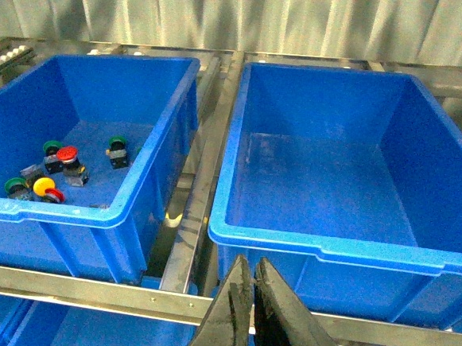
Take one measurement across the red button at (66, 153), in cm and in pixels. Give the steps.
Real size ≈ 4.0 cm
Edges: (56, 153), (77, 153)
Size in pixels = 77 - 56 = 21 px
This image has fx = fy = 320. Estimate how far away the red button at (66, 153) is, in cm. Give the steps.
Distance = focal length · real size / size in pixels = 320 · 4.0 / 21 = 61.0 cm
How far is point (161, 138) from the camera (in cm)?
47.0
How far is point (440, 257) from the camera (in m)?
0.31
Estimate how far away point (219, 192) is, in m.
0.38
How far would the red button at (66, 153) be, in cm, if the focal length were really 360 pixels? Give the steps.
Distance = focal length · real size / size in pixels = 360 · 4.0 / 21 = 68.6 cm
